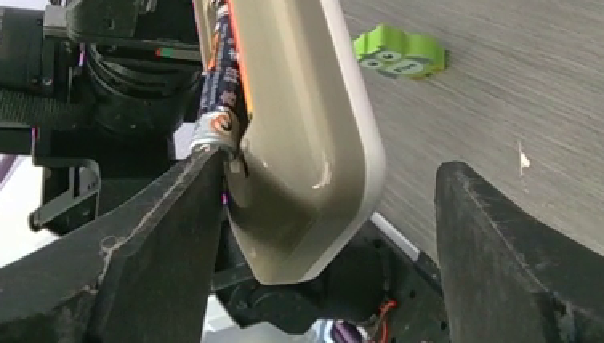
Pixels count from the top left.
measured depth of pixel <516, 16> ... 47.8 centimetres.
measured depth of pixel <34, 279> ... 8.4 centimetres.
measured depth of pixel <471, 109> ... 50.5 centimetres.
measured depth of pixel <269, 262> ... 14.6 centimetres.
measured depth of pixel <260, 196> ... 14.4 centimetres.
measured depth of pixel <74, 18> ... 22.6 centimetres.
